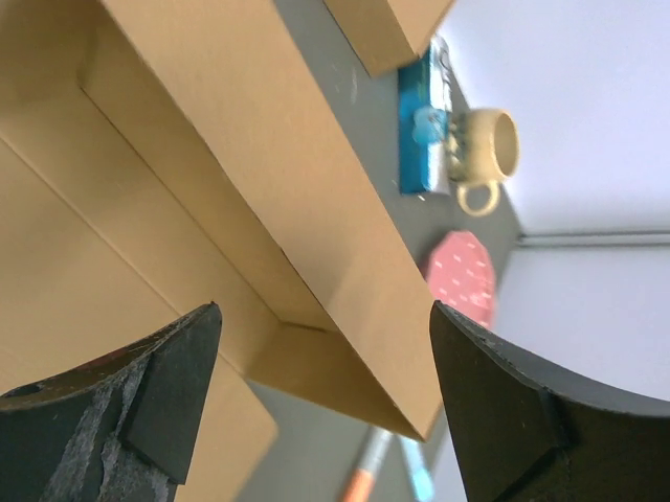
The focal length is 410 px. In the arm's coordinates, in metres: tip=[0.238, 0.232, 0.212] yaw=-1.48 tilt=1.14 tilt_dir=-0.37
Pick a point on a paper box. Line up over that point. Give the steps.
Paper box: pixel (389, 31)
Going straight down, the gripper lands at: (134, 297)
Offset right in the picture: about 0.214 m
Offset up in the picture: about 0.268 m
Picture right, in the arm's axes = (cos(yaw), sin(yaw)) = (cos(-1.48), sin(-1.48)) = (0.091, -0.996)
Picture up, in the arm's axes = (-sin(yaw), cos(yaw)) = (0.996, 0.091)
Move = offset right * picture right + offset up * picture up = 0.214 * (0.091, -0.996) + 0.268 * (0.996, 0.091) = (0.286, -0.189) m
Target = tip + move = (0.238, 0.232) + (0.286, -0.189) = (0.524, 0.043) m
Length of the move = sqrt(0.286^2 + (-0.189)^2) = 0.343 m
Lined up already (within 0.02 m)? 0.343 >= 0.02, so no
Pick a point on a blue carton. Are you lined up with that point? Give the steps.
Blue carton: pixel (424, 91)
Going straight down, the gripper lands at: (134, 297)
Offset right in the picture: about 0.302 m
Offset up in the picture: about 0.242 m
Picture right, in the arm's axes = (cos(yaw), sin(yaw)) = (cos(-1.48), sin(-1.48)) = (0.091, -0.996)
Picture up, in the arm's axes = (-sin(yaw), cos(yaw)) = (0.996, 0.091)
Move = offset right * picture right + offset up * picture up = 0.302 * (0.091, -0.996) + 0.242 * (0.996, 0.091) = (0.269, -0.279) m
Target = tip + move = (0.238, 0.232) + (0.269, -0.279) = (0.507, -0.047) m
Length of the move = sqrt(0.269^2 + (-0.279)^2) = 0.388 m
Lined up (within 0.02 m)? 0.388 >= 0.02, so no
